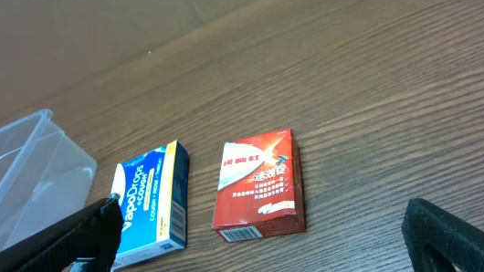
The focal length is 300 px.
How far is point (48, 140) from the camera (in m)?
0.340
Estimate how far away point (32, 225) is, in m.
0.294
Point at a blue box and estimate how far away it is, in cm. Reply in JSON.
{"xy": [150, 181], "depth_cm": 30.4}
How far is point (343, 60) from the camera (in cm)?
36.7
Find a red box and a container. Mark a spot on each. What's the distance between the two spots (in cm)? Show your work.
Red box: pixel (259, 199), depth ~ 23.8 cm
Container: pixel (33, 168), depth ~ 31.2 cm
Difference across the image ~ 24.1 cm
Depth difference = 31.2 - 23.8 = 7.4 cm
Total distance = sqrt(difference across the image**2 + depth difference**2) = sqrt(24.1**2 + 7.4**2) = 25.2 cm
